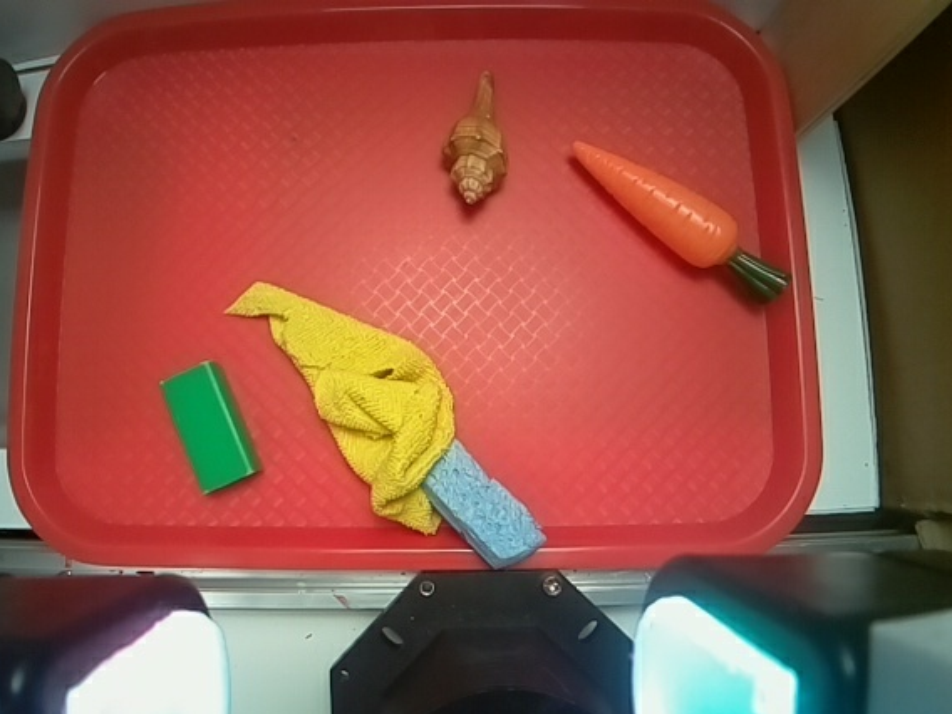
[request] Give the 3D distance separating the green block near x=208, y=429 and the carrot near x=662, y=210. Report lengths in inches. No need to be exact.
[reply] Around 10 inches.
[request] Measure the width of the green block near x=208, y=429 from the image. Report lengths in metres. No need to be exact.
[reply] Around 0.03 metres.
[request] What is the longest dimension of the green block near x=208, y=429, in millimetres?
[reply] Around 60 millimetres.
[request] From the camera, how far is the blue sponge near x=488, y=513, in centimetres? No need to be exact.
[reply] Around 25 centimetres.
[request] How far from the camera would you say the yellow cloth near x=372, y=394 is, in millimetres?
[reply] Around 262 millimetres.
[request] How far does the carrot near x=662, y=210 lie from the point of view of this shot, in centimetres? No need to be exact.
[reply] Around 27 centimetres.
